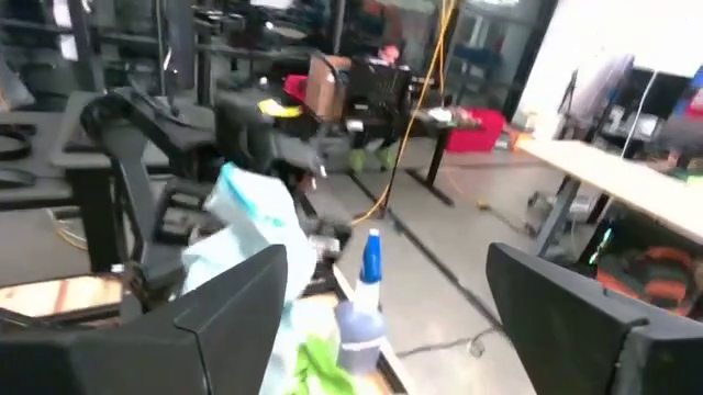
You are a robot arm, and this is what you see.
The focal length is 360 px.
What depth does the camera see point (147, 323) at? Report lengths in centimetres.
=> About 6 centimetres.
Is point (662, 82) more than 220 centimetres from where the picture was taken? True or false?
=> True.
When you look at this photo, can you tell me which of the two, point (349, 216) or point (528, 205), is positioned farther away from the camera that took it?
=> Point (528, 205).
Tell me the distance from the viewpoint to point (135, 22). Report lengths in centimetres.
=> About 306 centimetres.
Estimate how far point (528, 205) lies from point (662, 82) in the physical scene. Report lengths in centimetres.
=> About 146 centimetres.
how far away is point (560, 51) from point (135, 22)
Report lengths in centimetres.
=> About 476 centimetres.
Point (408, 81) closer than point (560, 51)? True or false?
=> True.
